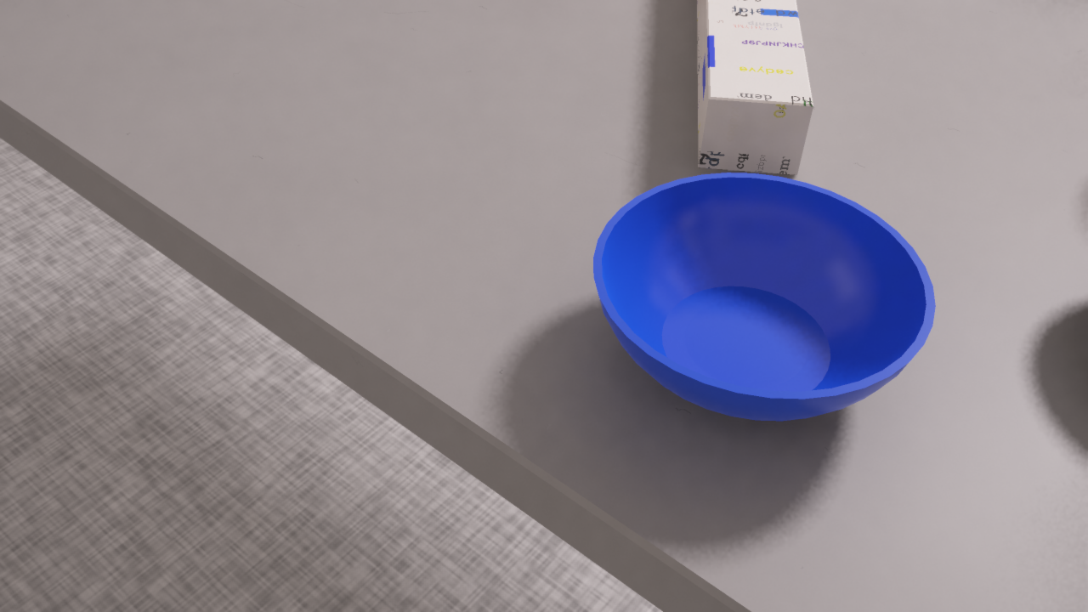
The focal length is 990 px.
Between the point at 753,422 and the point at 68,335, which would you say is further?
the point at 68,335

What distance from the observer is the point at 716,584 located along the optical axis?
29.6 cm

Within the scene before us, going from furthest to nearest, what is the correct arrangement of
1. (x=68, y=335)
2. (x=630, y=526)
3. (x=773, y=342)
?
1. (x=68, y=335)
2. (x=773, y=342)
3. (x=630, y=526)

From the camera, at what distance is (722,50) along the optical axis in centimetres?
45.4

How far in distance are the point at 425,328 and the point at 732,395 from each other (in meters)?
0.126

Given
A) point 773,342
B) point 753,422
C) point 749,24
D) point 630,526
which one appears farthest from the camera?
point 749,24

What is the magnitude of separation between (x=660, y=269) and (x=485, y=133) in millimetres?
133

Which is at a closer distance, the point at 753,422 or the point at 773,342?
the point at 753,422

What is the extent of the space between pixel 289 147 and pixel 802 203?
0.765 ft

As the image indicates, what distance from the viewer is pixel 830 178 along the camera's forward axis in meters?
0.447

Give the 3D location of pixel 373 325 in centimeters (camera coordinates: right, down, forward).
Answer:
(-6.4, 0.8, 37.3)

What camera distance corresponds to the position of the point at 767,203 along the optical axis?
1.259 feet

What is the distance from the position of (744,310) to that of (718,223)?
0.036 meters

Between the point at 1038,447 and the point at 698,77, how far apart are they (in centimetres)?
25.0

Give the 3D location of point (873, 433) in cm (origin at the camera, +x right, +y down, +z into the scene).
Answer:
(11.3, 4.4, 33.9)

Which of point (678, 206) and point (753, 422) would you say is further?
point (678, 206)

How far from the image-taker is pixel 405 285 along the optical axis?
390 millimetres

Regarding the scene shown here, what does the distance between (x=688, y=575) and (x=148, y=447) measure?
1.149 meters

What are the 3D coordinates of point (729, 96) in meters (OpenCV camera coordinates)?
(0.080, -0.090, 0.425)

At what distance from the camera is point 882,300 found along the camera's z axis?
0.357 metres

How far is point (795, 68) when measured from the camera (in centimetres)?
44.3

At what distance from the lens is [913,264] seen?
13.61 inches

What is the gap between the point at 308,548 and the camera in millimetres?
1189
